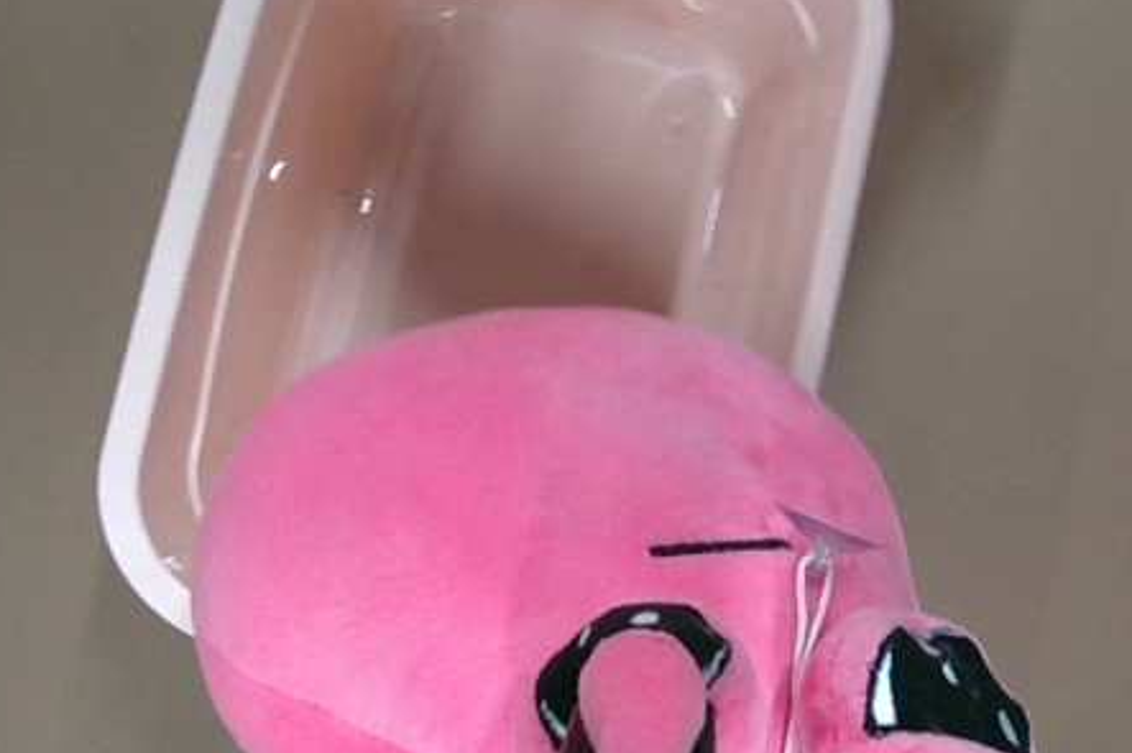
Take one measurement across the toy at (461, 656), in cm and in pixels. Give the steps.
Actual size ≈ 13.3 cm
Opposite edges: (215, 702), (909, 574)
Size in the image = √((909 - 215)² + (702 - 574)²) = 706 px
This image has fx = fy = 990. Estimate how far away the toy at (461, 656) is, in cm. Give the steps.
Distance from the camera = focal length · actual size / size in the image = 990 · 13.3 / 706 = 18.7 cm
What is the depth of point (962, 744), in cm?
15.6
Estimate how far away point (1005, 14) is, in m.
0.557
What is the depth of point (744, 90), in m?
0.512
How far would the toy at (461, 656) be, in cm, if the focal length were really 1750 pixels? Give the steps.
Distance from the camera = focal length · actual size / size in the image = 1750 · 13.3 / 706 = 33.0 cm
